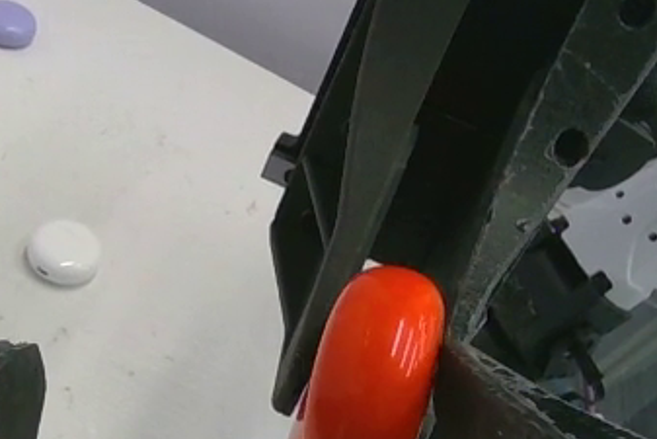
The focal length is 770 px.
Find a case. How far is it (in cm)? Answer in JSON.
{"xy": [369, 385], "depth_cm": 13.1}
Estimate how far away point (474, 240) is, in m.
0.17
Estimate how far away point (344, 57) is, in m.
0.19
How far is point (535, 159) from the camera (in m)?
0.17
